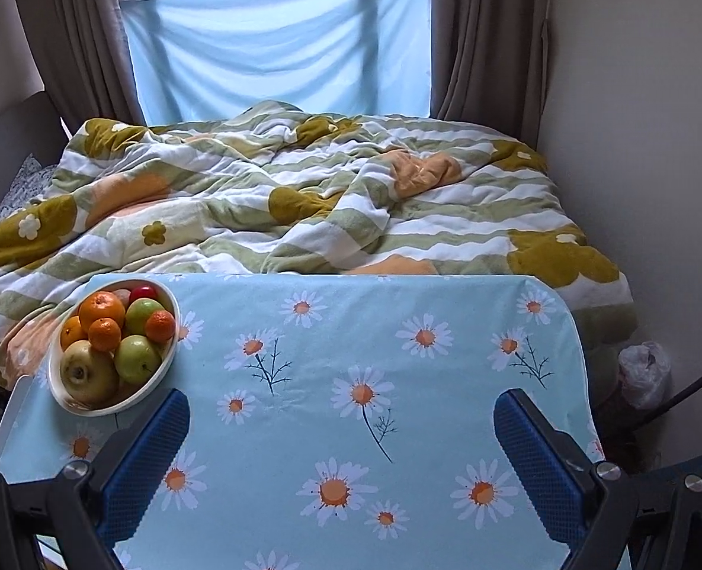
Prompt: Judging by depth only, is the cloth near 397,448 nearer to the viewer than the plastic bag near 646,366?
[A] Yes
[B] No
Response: A

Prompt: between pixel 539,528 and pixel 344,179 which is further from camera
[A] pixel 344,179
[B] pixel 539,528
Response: A

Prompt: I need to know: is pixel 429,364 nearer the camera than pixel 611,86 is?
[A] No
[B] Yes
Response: B

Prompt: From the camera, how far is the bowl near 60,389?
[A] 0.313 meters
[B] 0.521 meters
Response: A

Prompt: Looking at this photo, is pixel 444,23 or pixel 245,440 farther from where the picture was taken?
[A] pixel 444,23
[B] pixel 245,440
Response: A

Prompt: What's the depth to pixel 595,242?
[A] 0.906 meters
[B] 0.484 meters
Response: A

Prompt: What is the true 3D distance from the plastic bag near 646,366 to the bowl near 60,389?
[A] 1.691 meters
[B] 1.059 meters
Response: B

